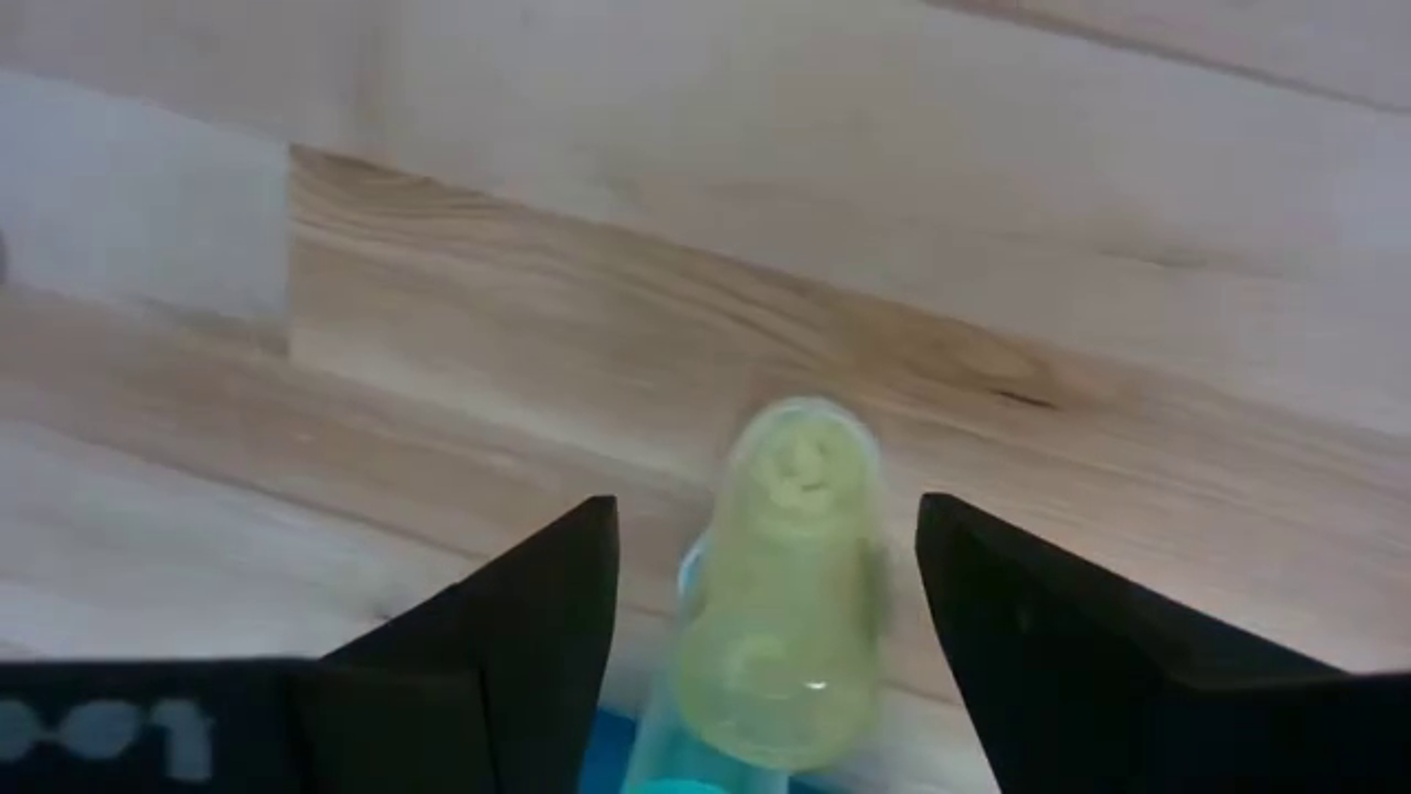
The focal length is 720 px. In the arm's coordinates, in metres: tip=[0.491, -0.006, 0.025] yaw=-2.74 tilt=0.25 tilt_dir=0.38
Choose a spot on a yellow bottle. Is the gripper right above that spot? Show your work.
Yellow bottle: at (801, 484)
Spot straight below the gripper: (796, 473)
Error right in the image ≈ 0.001 m
Error up in the image ≈ -0.003 m
Image right, in the arm's axes = (cos(yaw), sin(yaw)) = (cos(-2.74), sin(-2.74)) = (-0.920, -0.391)
Image up, in the arm's axes = (-sin(yaw), cos(yaw)) = (0.391, -0.920)
Move = error right * image right + error up * image up = 0.001 * (-0.920, -0.391) + (-0.003) * (0.391, -0.920) = (-0.002, 0.002) m
New position = tip + move = (0.491, -0.006) + (-0.002, 0.002) = (0.489, -0.004) m
Distance to move = sqrt((-0.002)^2 + 0.002^2) = 0.003 m
Lined up (within 0.02 m)? 0.003 < 0.02, so yes
